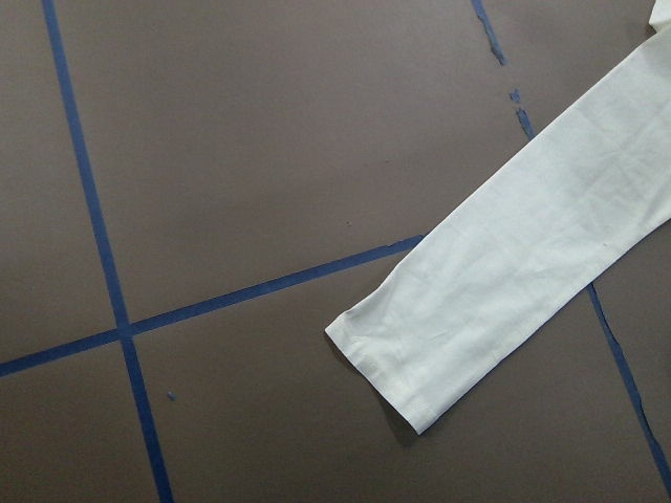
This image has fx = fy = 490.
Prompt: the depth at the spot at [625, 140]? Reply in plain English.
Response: 47.7 centimeters.

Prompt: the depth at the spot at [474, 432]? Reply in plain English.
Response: 40.9 centimeters.

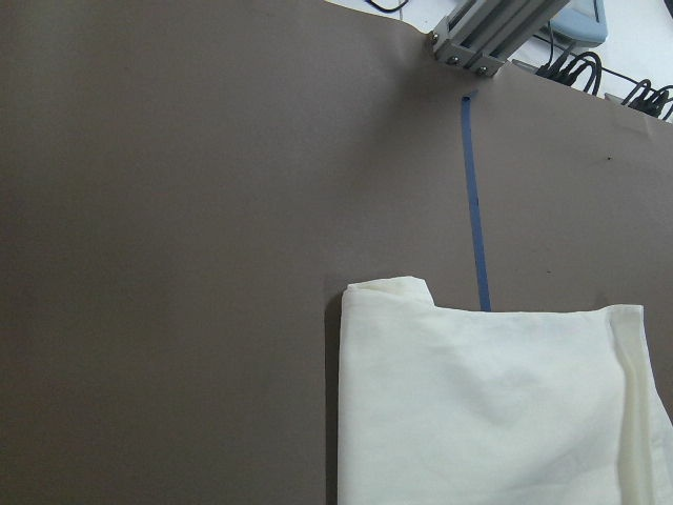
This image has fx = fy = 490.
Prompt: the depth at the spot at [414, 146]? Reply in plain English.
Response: 40.2 centimeters.

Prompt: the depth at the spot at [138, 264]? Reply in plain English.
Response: 28.5 centimeters.

